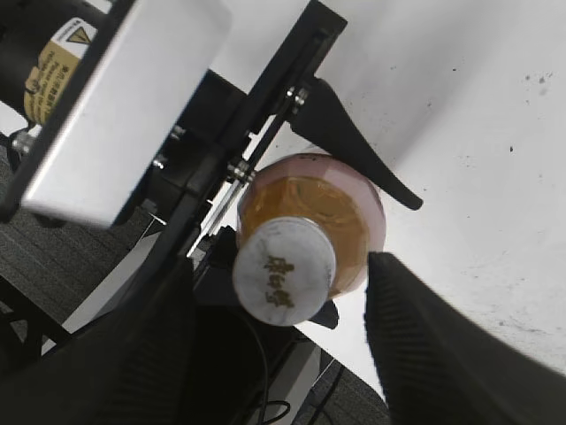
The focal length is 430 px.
> Tell me the distance from the camera to the cap at x=283, y=272. Use cm. Round it. Write numbers in words.
Thirteen centimetres.
> What's the fingertip-to-target distance if the target is the bottle at x=318, y=208? Use cm. Round it. Write numbers in words.
Five centimetres.
